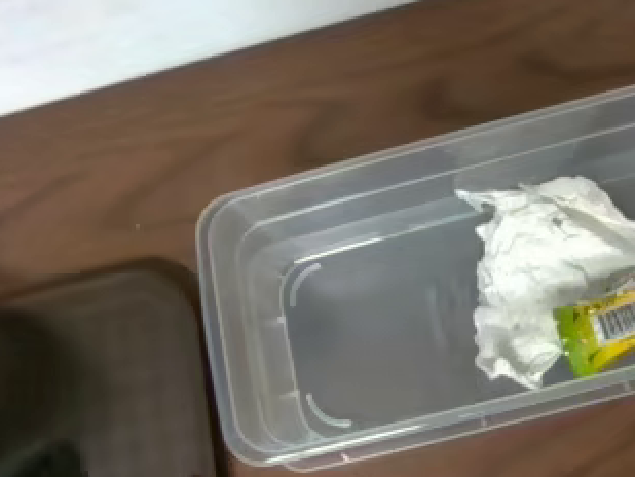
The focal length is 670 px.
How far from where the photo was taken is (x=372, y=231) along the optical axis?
41.0cm

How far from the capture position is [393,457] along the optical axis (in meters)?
0.380

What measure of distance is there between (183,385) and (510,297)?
0.672 ft

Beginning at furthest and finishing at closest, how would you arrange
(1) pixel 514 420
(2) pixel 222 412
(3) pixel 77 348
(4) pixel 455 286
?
(3) pixel 77 348 → (4) pixel 455 286 → (1) pixel 514 420 → (2) pixel 222 412

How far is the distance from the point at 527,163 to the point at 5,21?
329mm

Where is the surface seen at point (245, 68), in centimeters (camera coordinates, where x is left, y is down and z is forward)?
(5.0, -12.1, 48.8)

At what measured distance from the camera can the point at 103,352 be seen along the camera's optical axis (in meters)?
0.440

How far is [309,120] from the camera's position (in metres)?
0.463

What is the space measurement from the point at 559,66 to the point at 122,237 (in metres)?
0.316

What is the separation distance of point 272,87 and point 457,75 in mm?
130

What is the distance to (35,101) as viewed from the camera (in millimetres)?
515

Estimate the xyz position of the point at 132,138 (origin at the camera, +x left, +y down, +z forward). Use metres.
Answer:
(0.128, -0.070, 0.490)

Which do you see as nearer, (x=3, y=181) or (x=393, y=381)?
(x=393, y=381)

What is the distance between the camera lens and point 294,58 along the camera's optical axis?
1.578ft

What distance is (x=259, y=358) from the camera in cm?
40.0

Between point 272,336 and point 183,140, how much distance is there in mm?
157

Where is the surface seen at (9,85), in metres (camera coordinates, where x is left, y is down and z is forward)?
(0.212, -0.106, 0.493)

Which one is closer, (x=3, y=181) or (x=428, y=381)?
(x=428, y=381)

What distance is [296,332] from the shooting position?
413 mm

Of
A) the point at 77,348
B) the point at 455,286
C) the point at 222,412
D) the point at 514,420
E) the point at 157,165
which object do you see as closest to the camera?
the point at 222,412

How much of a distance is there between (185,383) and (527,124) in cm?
25.3

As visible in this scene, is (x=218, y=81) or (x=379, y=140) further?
(x=218, y=81)

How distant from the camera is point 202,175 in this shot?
1.535 feet
